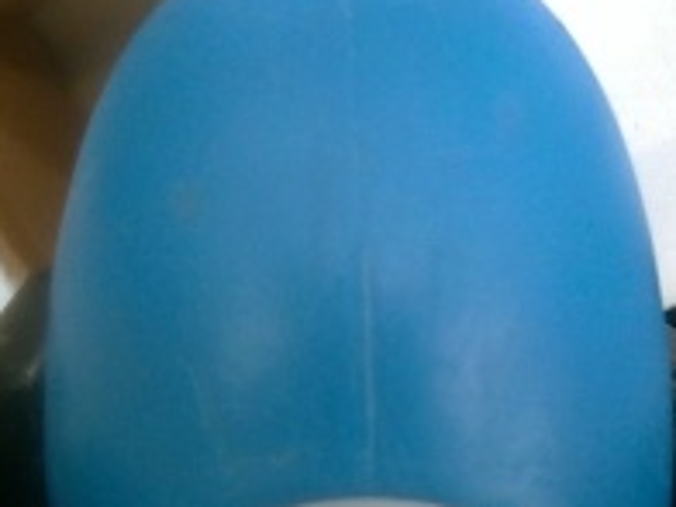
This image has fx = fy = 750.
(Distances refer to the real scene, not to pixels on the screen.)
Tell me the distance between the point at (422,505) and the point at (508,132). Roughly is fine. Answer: around 4 centimeters
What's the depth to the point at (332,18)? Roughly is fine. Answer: around 8 centimeters
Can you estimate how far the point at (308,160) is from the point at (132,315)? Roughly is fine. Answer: around 2 centimeters
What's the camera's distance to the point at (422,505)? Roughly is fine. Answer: around 6 centimeters
